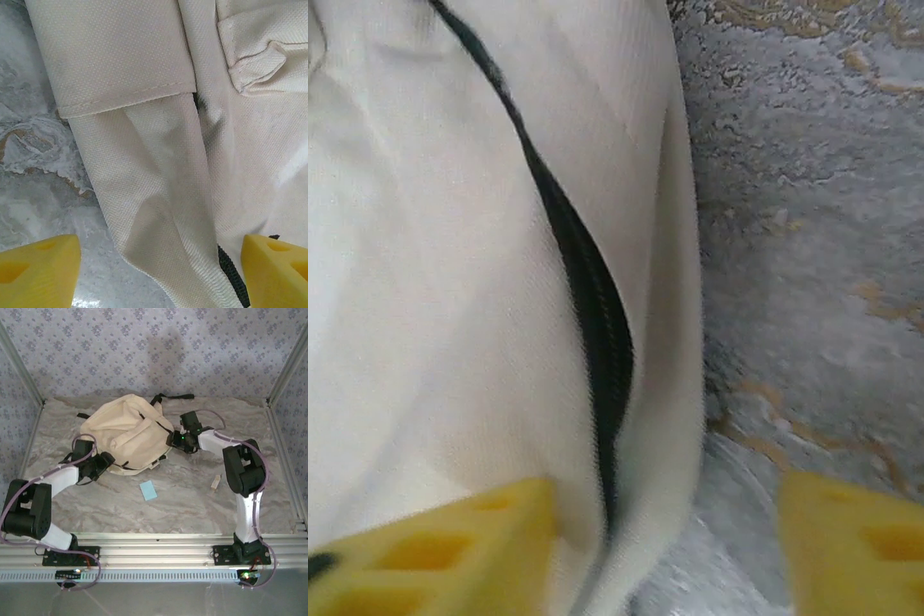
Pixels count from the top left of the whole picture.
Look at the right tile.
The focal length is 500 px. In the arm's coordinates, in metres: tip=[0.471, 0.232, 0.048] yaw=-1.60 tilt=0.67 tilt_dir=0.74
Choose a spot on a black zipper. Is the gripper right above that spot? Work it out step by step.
Black zipper: pixel (590, 309)
Going straight down, the gripper lands at: (688, 483)
Error right in the picture: about -0.010 m
Error up in the picture: about 0.036 m
Picture right, in the arm's axes = (cos(yaw), sin(yaw)) = (cos(-1.60), sin(-1.60)) = (-0.029, -1.000)
Picture up, in the arm's axes = (-sin(yaw), cos(yaw)) = (1.000, -0.029)
Move = error right * picture right + error up * picture up = -0.010 * (-0.029, -1.000) + 0.036 * (1.000, -0.029) = (0.036, 0.009) m
Target = tip + move = (0.471, 0.232) + (0.036, 0.009) = (0.507, 0.241) m
Distance to move = sqrt(0.036^2 + 0.009^2) = 0.037 m
Lined up (within 0.02 m)? 0.037 >= 0.02, so no
